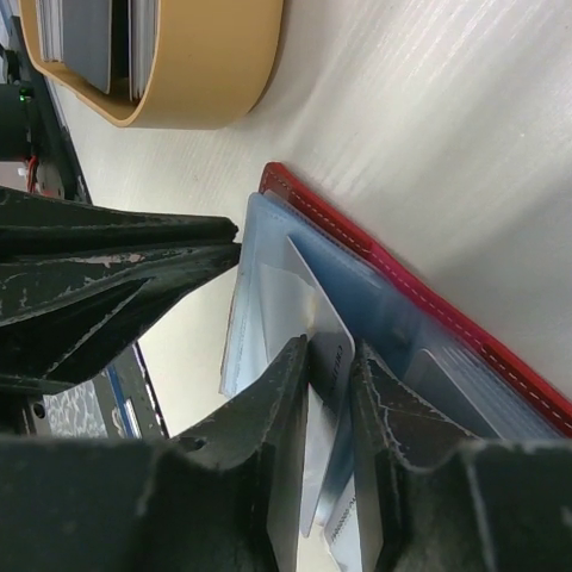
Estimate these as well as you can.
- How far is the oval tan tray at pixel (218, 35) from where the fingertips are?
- 9.4 cm
